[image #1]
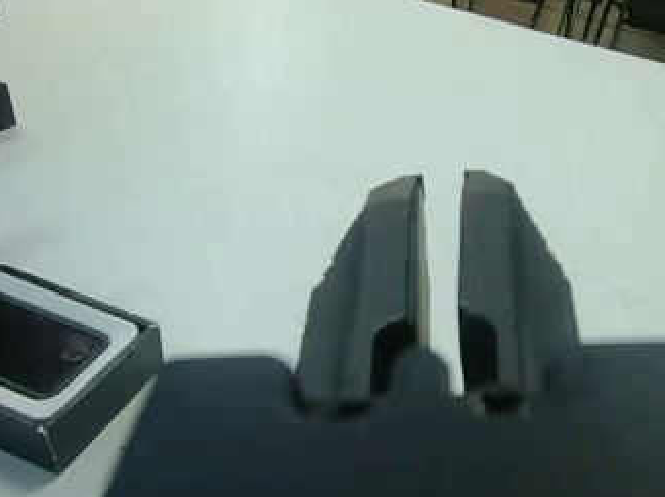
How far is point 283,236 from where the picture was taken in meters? 0.313 m or so.
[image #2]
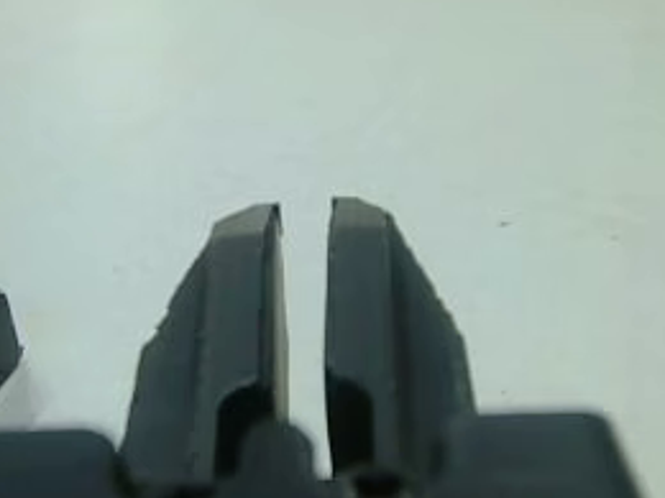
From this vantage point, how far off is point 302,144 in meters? Point 302,144 sits about 0.331 m away.
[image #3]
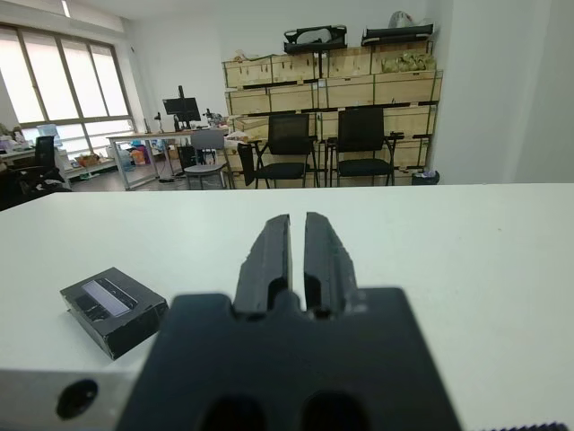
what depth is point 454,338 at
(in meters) Point 454,338 sits about 0.217 m away.
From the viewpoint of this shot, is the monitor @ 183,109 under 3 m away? Nope
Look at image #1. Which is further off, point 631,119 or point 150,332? It's point 631,119.
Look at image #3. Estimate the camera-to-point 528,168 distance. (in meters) Close to 2.015 m.
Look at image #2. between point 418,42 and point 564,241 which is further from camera Point 418,42 is further.
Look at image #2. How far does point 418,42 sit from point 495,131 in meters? They're about 0.110 m apart.
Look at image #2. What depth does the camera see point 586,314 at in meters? I'd say 0.246 m.
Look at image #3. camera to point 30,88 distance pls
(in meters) Estimated at 3.378 m.
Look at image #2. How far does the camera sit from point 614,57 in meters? Point 614,57 sits about 0.423 m away.
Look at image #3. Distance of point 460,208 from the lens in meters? Looks like 0.479 m.
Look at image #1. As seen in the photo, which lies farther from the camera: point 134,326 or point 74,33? It would be point 74,33.
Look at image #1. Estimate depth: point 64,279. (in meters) About 0.278 m.
